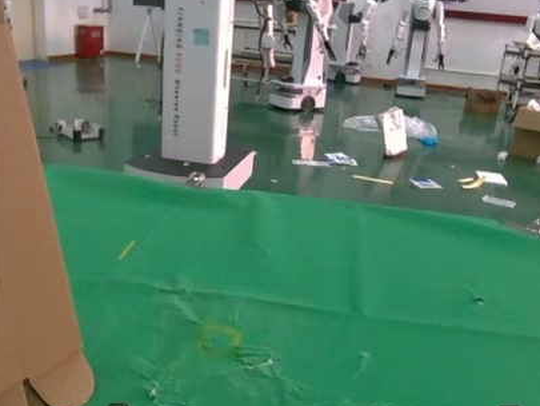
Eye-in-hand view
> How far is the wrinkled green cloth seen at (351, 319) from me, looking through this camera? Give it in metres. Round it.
approximately 0.52 m
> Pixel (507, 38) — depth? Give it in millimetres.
approximately 5774 mm
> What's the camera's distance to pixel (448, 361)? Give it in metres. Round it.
approximately 0.47 m
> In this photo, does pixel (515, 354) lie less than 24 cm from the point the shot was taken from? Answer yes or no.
no
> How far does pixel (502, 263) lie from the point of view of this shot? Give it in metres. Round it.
approximately 0.67 m
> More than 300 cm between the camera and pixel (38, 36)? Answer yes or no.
yes
